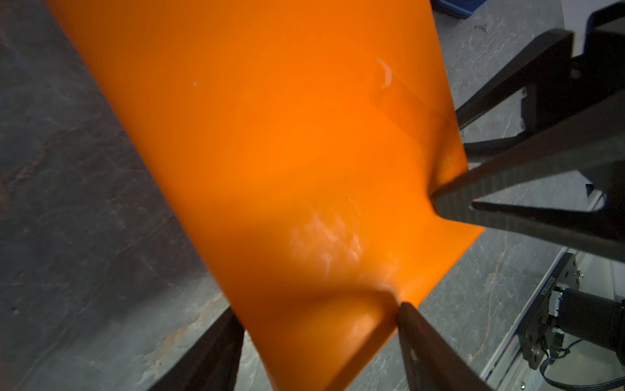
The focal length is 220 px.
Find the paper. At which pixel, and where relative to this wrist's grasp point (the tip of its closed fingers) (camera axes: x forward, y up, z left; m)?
(270, 152), offset (-0.022, 0.063, 0.014)

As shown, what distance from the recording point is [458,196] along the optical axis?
3.87 inches

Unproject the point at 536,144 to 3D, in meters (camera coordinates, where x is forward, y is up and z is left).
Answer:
(0.079, 0.016, -0.080)

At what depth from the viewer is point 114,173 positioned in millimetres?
113

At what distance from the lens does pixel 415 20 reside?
98 mm

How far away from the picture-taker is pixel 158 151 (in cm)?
6.2

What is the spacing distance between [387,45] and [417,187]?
5.8 cm

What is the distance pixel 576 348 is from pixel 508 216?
1.744 feet

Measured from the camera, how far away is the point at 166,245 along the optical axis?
0.405 ft

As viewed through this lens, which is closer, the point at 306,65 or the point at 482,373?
the point at 306,65

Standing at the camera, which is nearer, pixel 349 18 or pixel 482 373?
pixel 349 18

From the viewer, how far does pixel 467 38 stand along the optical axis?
0.249m

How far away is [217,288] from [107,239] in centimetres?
6.1

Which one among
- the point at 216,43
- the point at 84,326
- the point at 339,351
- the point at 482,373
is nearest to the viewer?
the point at 216,43

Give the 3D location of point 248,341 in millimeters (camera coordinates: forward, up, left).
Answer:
(143, -91, 45)

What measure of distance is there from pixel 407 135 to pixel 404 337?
8.0 centimetres

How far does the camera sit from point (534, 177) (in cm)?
8.1

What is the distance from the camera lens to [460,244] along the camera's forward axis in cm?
11.6
